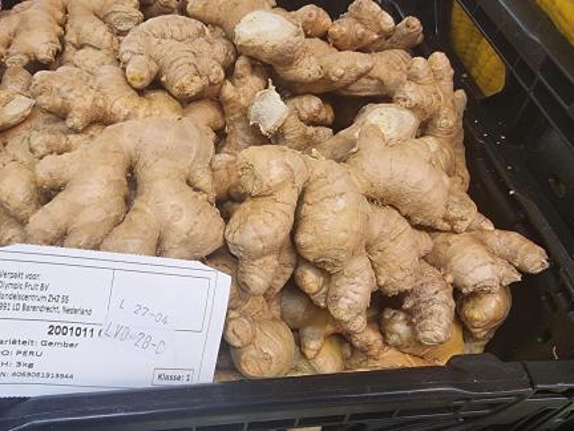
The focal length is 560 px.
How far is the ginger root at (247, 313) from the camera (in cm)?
27.3
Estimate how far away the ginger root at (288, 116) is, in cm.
33.2
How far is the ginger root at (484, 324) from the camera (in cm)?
31.9
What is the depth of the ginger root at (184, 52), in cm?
33.1
